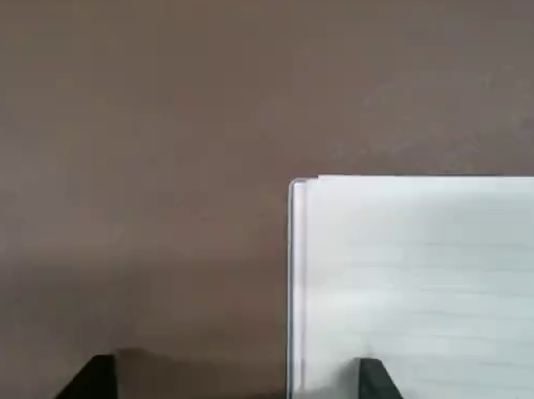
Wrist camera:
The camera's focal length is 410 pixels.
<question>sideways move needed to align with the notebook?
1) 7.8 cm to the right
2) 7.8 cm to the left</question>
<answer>1</answer>
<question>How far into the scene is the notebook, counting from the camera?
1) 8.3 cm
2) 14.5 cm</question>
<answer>2</answer>
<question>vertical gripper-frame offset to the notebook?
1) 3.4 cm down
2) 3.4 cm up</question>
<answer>2</answer>
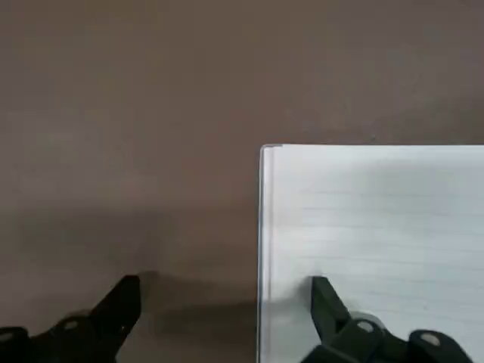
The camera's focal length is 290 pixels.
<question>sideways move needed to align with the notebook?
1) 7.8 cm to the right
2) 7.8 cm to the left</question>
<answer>1</answer>
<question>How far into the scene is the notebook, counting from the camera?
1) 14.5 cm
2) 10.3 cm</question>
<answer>1</answer>
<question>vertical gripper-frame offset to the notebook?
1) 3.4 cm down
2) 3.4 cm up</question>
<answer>2</answer>
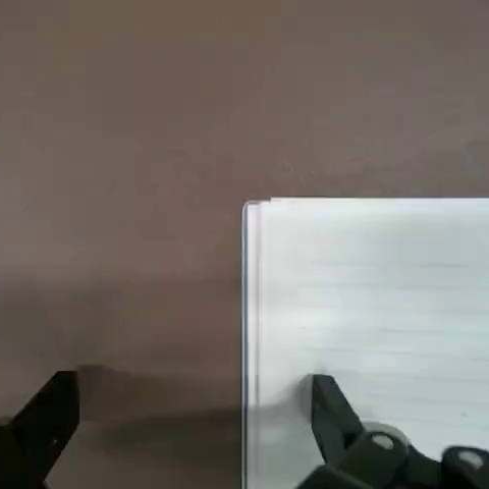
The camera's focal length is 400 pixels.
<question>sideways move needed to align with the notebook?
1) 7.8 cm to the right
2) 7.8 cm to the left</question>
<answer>1</answer>
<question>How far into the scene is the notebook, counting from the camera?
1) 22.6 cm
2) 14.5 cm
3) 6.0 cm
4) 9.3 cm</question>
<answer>2</answer>
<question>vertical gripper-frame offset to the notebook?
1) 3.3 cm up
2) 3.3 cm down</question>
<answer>1</answer>
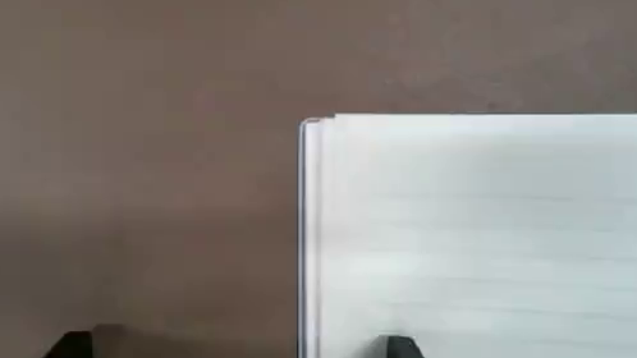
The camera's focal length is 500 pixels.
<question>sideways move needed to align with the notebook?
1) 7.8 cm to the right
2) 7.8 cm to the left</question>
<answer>1</answer>
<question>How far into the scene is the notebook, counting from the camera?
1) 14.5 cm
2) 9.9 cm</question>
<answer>1</answer>
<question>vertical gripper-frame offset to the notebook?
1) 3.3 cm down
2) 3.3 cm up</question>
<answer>2</answer>
